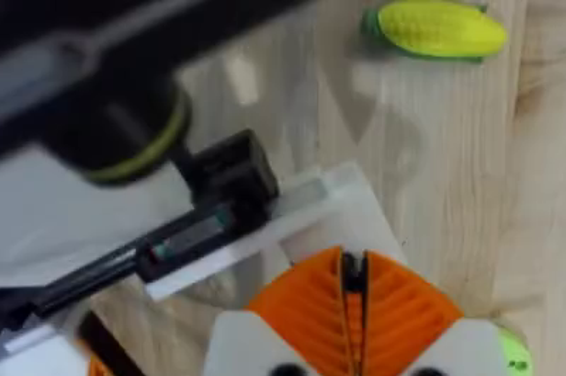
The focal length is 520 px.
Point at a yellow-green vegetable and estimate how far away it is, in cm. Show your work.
Pixel: (436, 28)
Edge pixels: (360, 26), (505, 33)
Size in pixels = √((505 - 360)² + (33 - 26)²) = 145 px
True size ≈ 8.9 cm
Depth = focal length · true size / size in pixels = 520 · 8.9 / 145 = 31.9 cm
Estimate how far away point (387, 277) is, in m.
0.180
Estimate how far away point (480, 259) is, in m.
0.402
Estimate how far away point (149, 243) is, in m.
0.169
